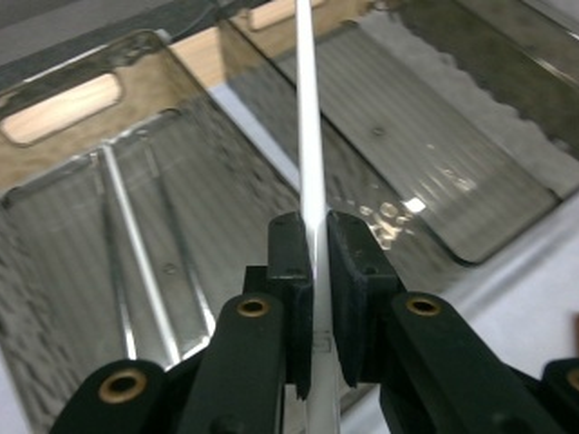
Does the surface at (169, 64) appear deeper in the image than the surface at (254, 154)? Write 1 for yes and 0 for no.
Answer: 1
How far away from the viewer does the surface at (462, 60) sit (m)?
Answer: It's roughly 0.311 m from the lens.
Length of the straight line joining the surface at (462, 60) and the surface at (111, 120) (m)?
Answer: About 0.280 m.
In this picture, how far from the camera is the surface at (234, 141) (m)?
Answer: I'd say 0.244 m.
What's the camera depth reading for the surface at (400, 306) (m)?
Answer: Maybe 0.070 m.
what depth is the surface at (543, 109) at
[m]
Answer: Estimated at 0.274 m.
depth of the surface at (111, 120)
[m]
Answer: 0.305 m or so.
